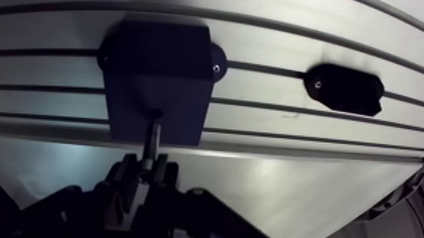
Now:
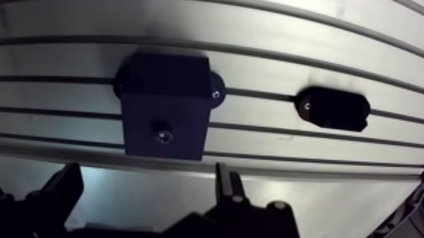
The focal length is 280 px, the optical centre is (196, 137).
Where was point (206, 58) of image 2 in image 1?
[206, 27]
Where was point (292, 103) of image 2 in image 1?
[301, 80]
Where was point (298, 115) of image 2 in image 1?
[307, 93]
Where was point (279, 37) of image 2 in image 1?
[293, 7]
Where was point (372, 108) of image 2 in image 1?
[385, 90]
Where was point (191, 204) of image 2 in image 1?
[184, 180]
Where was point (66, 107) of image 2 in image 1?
[46, 81]
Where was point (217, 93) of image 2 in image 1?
[217, 67]
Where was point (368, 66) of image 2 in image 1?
[386, 46]
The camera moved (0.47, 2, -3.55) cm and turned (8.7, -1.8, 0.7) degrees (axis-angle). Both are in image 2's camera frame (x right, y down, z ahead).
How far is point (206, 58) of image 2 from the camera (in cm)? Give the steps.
Match in image 1: (206, 27)
Lens distortion: too large to triangulate
Depth by eye: about 26.6 cm
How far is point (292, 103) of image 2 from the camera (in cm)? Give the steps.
Match in image 1: (301, 80)
Lens distortion: too large to triangulate
Depth by eye: about 30.5 cm
